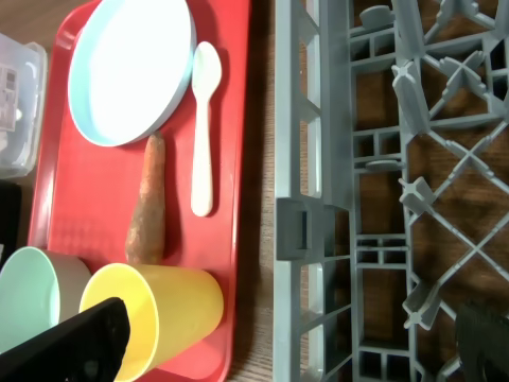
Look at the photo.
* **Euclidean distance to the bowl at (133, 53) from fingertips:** 14.9 inches
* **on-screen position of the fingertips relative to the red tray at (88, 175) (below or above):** below
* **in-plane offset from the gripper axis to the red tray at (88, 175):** 9.2 inches left, then 3.0 inches down
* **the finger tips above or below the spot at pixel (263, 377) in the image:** above
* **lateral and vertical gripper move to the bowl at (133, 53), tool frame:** 6.9 inches left, then 2.0 inches up
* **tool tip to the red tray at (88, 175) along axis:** 11.3 inches
